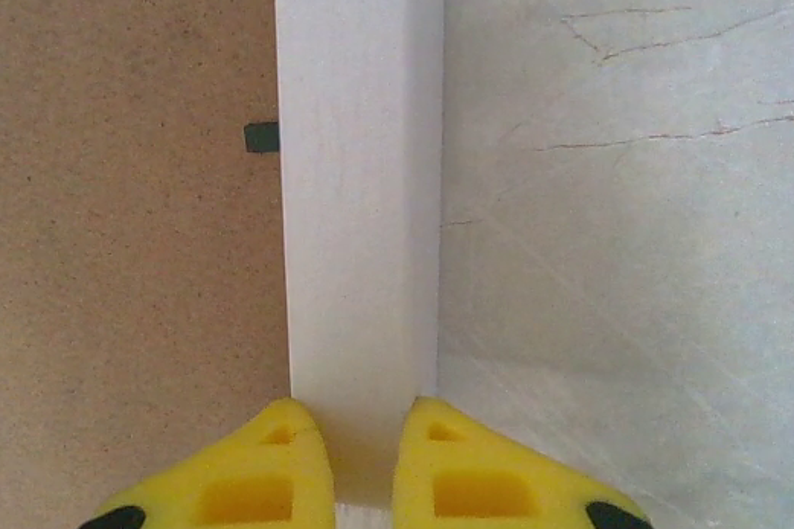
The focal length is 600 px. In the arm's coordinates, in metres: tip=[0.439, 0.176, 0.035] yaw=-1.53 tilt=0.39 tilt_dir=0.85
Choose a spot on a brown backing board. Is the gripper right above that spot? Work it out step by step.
Brown backing board: at (73, 311)
Going straight down, the gripper lands at: (352, 441)
Gap right in the image ≈ -0.072 m
Gap up in the image ≈ 0.006 m
Image right, in the arm's axes = (cos(yaw), sin(yaw)) = (cos(-1.53), sin(-1.53)) = (0.041, -0.999)
Image up, in the arm's axes = (-sin(yaw), cos(yaw)) = (0.999, 0.041)
Move = gap right * image right + gap up * image up = -0.072 * (0.041, -0.999) + 0.006 * (0.999, 0.041) = (0.003, 0.072) m
Goal = tip + move = (0.439, 0.176) + (0.003, 0.072) = (0.442, 0.248) m
Length of the move = sqrt(0.003^2 + 0.072^2) = 0.072 m
Lined up (within 0.02 m)? 0.072 >= 0.02, so no
